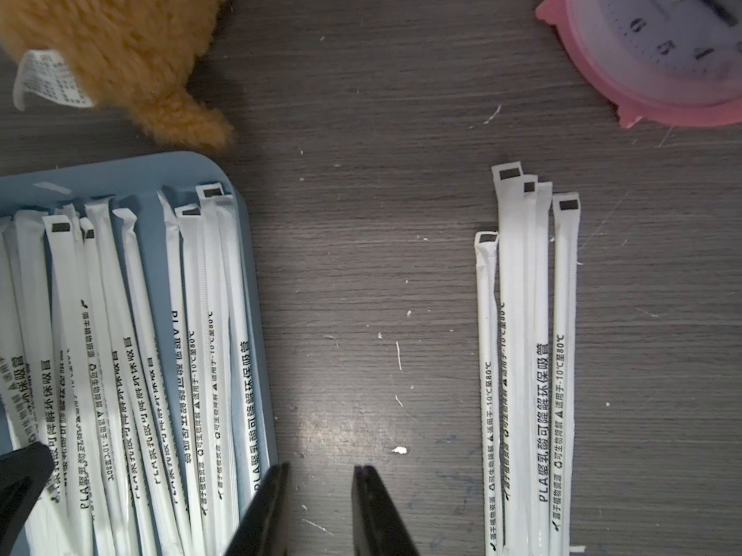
- hand lateral shift for the blue-grey storage box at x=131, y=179: left by 110 mm
- sideways offset of the pink alarm clock from fingertips: right by 159 mm
- required vertical TCP shift to the blue-grey storage box, wrist frame: up by 48 mm
